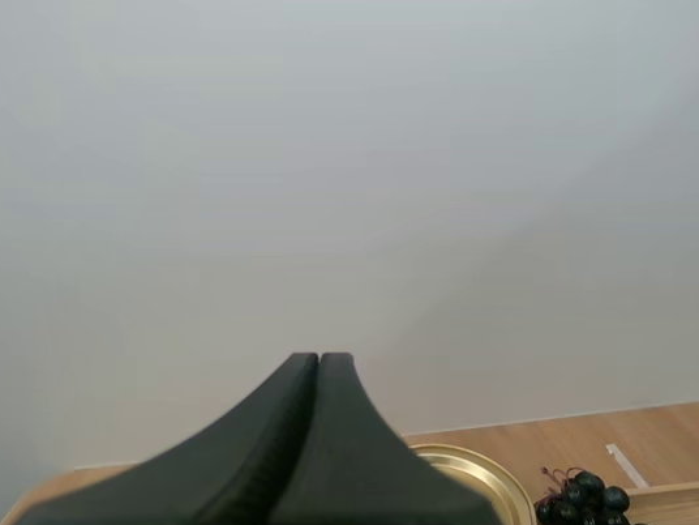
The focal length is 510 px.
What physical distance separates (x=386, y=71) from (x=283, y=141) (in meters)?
0.12

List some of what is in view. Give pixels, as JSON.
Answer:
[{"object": "pot", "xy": [483, 487]}]

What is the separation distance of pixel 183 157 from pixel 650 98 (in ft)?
1.59

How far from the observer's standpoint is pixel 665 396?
0.63 m

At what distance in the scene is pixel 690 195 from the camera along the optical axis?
1.789 ft

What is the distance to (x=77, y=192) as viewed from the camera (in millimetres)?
518

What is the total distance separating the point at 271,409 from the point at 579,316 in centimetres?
57.8

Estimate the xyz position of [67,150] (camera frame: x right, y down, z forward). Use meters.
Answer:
(-0.277, -0.110, 0.506)

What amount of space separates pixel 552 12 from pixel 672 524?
0.50 meters

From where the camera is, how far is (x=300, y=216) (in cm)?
53.6

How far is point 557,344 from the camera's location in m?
0.60

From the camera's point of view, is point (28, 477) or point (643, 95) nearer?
point (643, 95)

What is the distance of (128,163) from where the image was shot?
1.677ft

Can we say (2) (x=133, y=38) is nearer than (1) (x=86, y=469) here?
Yes

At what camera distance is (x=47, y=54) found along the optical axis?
0.47 metres

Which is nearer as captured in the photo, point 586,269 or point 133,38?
point 133,38

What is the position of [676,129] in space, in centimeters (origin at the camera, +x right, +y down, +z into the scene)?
(35.1, -14.2, 52.2)

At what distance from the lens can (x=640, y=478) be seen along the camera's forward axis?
0.52 meters
